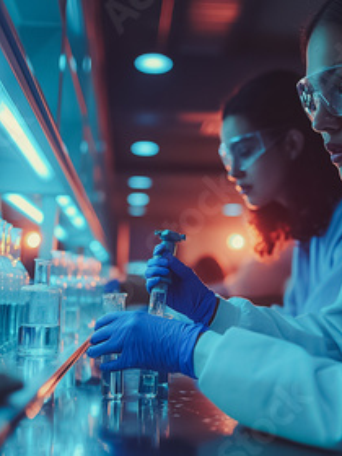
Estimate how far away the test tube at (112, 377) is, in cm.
107.2
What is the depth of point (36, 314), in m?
1.271
